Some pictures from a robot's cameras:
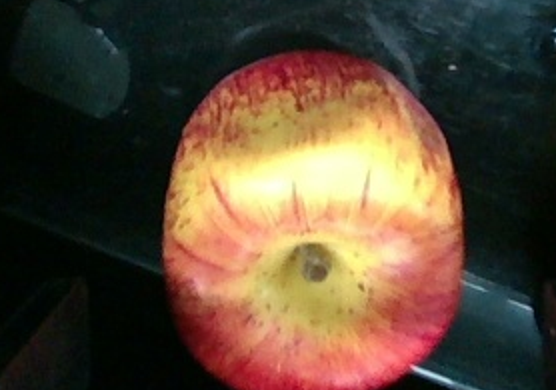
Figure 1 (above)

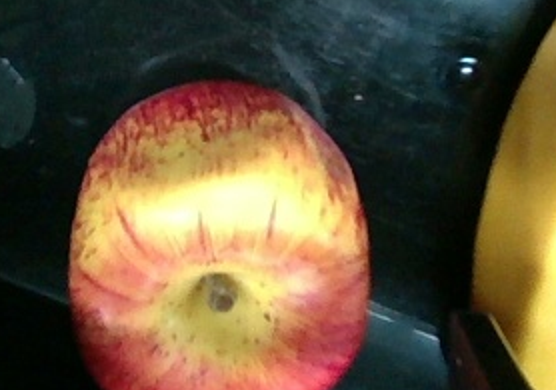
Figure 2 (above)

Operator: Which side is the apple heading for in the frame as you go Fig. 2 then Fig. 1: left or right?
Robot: right
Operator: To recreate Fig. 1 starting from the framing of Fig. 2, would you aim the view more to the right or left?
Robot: left
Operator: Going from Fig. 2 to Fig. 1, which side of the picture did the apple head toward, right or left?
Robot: right
